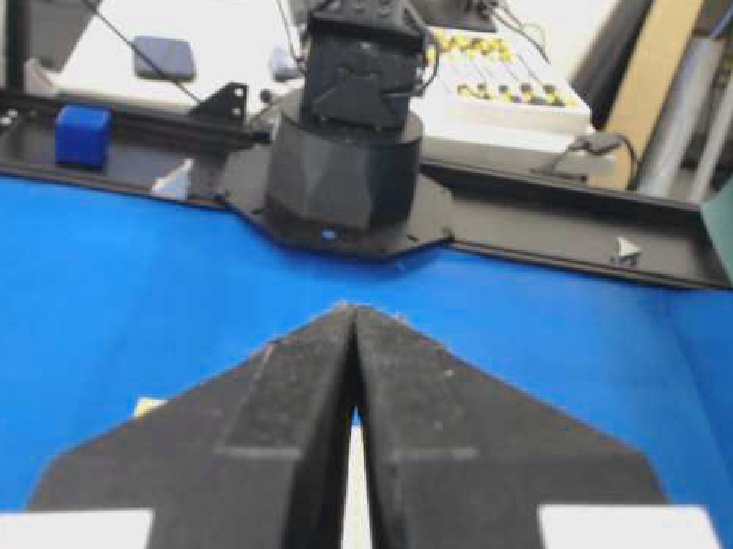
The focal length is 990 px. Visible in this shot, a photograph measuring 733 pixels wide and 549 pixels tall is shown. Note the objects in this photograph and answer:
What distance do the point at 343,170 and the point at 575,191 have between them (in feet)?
0.973

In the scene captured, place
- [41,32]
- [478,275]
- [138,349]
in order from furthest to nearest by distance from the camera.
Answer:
[41,32]
[478,275]
[138,349]

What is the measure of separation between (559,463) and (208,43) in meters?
1.236

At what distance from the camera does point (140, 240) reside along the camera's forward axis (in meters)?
0.789

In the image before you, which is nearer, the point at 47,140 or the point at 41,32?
the point at 47,140

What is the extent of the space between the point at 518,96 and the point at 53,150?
1.822ft

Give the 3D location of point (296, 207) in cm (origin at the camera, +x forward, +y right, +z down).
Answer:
(81.4, -5.7, -5.6)

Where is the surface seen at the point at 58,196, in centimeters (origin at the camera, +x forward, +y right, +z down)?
(83.3, -26.0, -6.6)

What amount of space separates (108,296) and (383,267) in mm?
226

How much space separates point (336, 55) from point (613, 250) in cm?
33.7

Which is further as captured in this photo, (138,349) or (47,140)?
(47,140)

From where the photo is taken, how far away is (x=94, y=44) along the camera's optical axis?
3.865ft

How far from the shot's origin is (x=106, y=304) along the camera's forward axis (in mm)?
702

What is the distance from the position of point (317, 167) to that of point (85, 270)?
197 millimetres

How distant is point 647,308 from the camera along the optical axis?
0.823 m

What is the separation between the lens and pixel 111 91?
105.3 centimetres

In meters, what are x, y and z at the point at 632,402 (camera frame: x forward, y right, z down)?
(0.697, 0.188, 0.091)

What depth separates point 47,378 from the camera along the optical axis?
61.7cm

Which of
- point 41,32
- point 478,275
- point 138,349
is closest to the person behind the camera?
point 138,349

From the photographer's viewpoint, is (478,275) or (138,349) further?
(478,275)

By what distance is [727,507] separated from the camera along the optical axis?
612mm

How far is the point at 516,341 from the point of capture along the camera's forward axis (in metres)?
0.744

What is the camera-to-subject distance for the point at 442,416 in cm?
9.4
